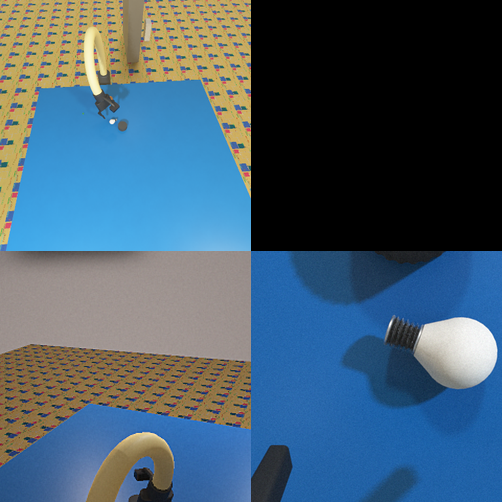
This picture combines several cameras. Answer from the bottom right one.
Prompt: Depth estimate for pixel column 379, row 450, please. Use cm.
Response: about 15.2 cm

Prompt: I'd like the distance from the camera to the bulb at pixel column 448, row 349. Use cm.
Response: about 11.0 cm

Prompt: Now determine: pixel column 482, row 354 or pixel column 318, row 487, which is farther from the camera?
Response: pixel column 318, row 487

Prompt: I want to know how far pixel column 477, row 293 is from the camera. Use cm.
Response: about 13.2 cm

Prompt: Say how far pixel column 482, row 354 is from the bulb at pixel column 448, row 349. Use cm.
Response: about 1.3 cm

